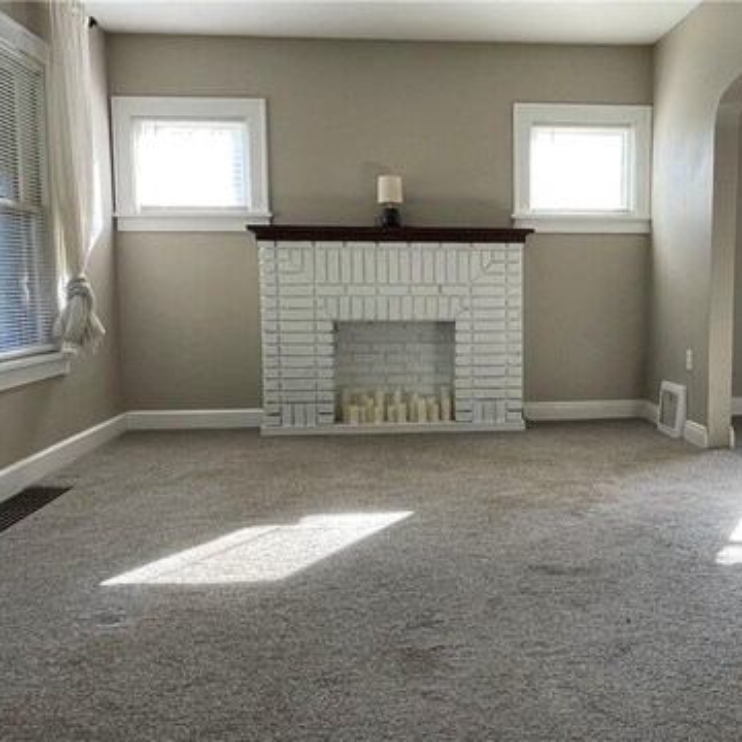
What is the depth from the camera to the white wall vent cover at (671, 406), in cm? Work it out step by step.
Edges: (675, 382), (669, 436)
Physical span across the view ≈ 34.6 cm
Apparent span = √((675 - 669)² + (436 - 382)²) = 54 px
Focal length ≈ 810 px
Distance from the camera = focal length · physical span / apparent span = 810 · 34.6 / 54 = 519.0 cm
